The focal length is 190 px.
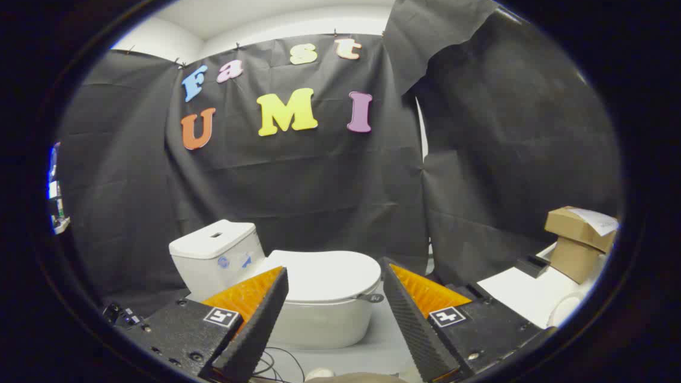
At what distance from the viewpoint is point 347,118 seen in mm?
1131

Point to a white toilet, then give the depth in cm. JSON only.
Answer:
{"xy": [309, 315], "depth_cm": 41.1}

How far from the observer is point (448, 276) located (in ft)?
2.470

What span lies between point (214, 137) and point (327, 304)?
137.1cm

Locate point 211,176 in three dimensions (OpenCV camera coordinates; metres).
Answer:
(-0.917, -0.126, 1.154)

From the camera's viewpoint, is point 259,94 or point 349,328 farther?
point 259,94

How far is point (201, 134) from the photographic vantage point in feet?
3.663

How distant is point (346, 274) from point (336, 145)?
86.0 centimetres

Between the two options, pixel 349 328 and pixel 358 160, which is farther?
pixel 358 160

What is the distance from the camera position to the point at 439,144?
85.4 cm

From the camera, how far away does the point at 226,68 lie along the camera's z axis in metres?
1.070

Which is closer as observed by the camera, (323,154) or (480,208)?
(480,208)

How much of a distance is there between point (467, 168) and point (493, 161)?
6.39 inches

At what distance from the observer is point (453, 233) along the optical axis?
770 mm

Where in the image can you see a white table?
(525, 294)

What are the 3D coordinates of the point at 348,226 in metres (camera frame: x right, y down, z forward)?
(0.049, 0.259, 1.230)

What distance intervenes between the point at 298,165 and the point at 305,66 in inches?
33.73

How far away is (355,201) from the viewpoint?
120.9 cm

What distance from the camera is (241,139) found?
44.37 inches

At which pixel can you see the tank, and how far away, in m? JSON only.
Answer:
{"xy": [216, 255], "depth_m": 0.445}
